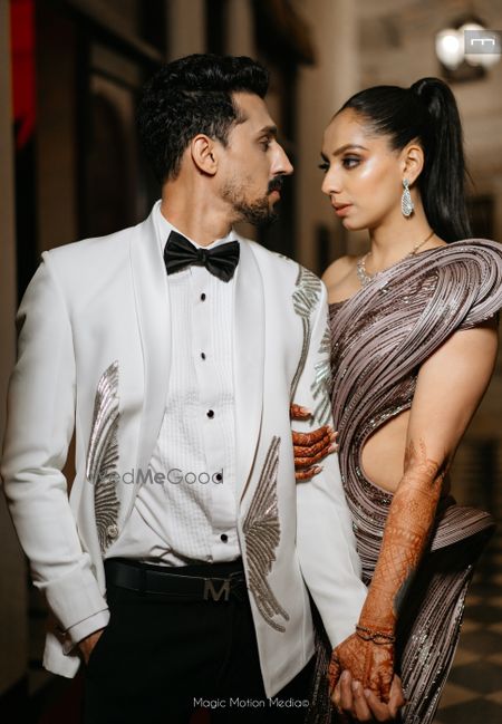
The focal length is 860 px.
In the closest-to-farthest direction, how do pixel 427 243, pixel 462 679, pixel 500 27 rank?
pixel 427 243 → pixel 462 679 → pixel 500 27

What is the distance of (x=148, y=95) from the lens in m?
1.84

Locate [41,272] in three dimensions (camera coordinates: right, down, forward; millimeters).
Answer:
(-407, -173, 1673)

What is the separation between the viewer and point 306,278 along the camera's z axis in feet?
6.14

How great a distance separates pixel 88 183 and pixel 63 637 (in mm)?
3183

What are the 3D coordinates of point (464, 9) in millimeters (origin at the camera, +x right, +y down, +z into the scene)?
(2762, -4557, 11125)

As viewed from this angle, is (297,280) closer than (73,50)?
Yes

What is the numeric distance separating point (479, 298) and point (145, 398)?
2.58 feet

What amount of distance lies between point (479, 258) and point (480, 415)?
11073 mm

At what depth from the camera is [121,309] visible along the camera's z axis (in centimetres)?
168

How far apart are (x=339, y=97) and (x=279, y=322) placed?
31.4ft

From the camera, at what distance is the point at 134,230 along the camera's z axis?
5.85 feet

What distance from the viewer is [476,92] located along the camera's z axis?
1275 centimetres

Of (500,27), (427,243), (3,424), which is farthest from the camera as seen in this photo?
(500,27)

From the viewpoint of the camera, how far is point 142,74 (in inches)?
197

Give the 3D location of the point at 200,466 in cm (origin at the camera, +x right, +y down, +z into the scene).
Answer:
(-10, 20, 167)

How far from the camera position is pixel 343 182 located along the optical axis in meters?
2.06

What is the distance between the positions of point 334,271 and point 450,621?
98cm

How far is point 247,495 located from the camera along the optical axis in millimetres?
1676

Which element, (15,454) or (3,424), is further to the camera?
(3,424)

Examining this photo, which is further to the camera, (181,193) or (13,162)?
(13,162)

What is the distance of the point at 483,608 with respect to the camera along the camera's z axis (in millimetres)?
4688

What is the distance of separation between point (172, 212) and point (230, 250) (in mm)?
155
